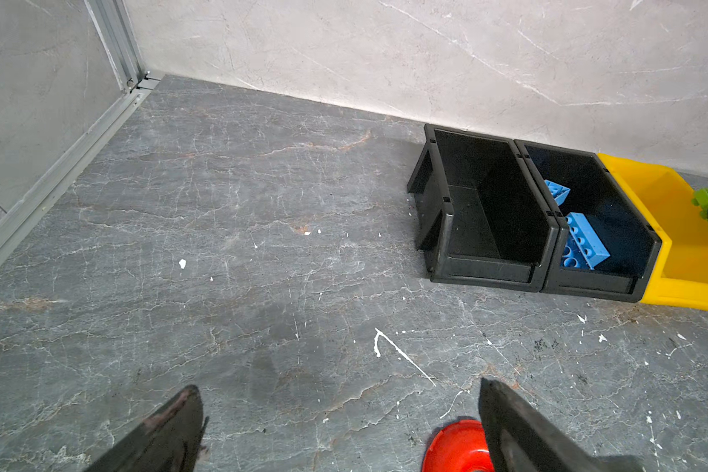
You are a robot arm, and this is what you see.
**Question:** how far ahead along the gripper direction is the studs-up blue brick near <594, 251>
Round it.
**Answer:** about 24 centimeters

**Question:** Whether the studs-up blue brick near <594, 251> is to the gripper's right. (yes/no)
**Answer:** yes

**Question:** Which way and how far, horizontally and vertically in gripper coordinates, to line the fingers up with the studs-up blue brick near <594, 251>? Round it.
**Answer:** right: 30 centimeters, then down: 7 centimeters

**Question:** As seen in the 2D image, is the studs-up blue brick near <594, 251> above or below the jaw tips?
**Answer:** above

